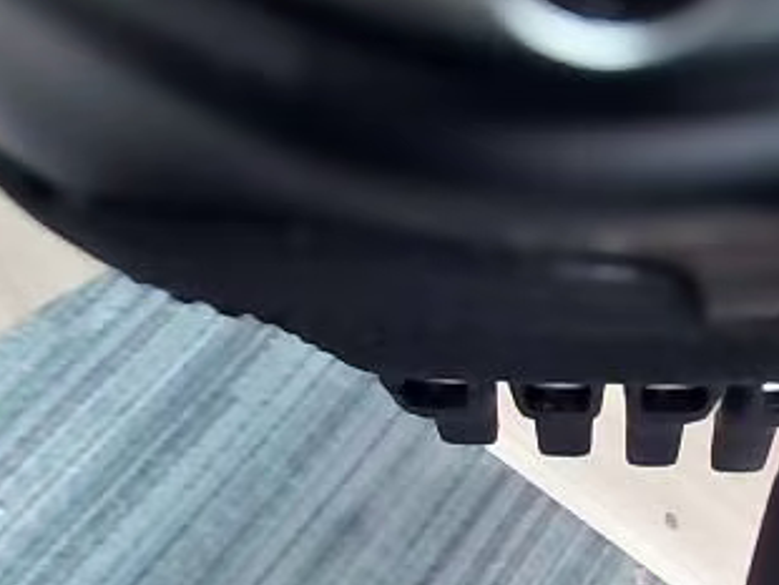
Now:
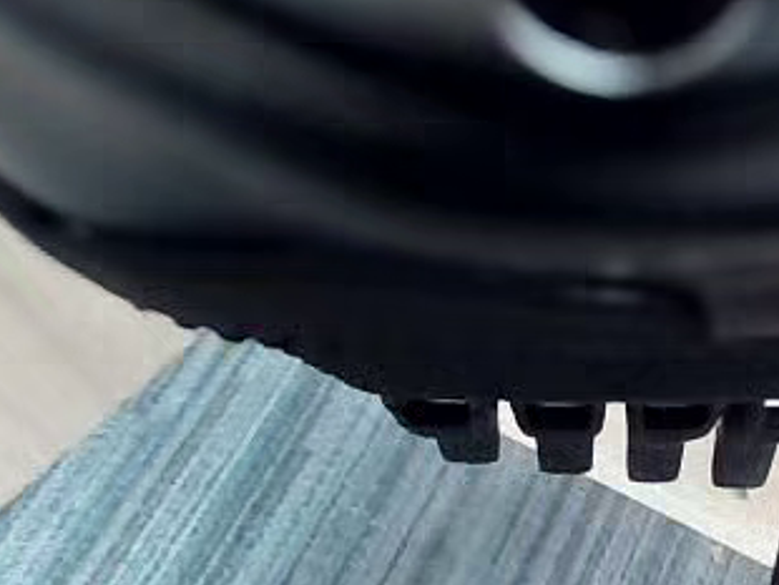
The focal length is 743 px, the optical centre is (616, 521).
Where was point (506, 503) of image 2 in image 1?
[433, 487]
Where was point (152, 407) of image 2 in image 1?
[73, 320]
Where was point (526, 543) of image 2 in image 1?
[448, 532]
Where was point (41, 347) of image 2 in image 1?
out of view
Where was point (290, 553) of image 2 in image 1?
[195, 498]
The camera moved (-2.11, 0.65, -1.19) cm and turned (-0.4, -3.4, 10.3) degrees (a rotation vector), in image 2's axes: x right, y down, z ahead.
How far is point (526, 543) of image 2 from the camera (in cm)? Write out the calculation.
Match in image 1: (448, 532)
Lens distortion: small
Corrected for the turn = (448, 532) rotated by (0.4, 3.4, -10.3) degrees = (498, 552)
Shift in x = 498 - 526 = -28 px
Pixels from centre = 498 - 616 = -118 px
Depth = (focal length * move right - pixels from centre * move ahead) / shift = (743 * (-2.11) - (-118) * (-1.19)) / (-28) = (-1567.73 - 140.42) / (-28) = -1708.15 / (-28) = 61.0 cm
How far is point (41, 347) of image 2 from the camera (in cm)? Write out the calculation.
Match in image 1: out of view, so can't triangulate
Depth by eye: about 41.1 cm
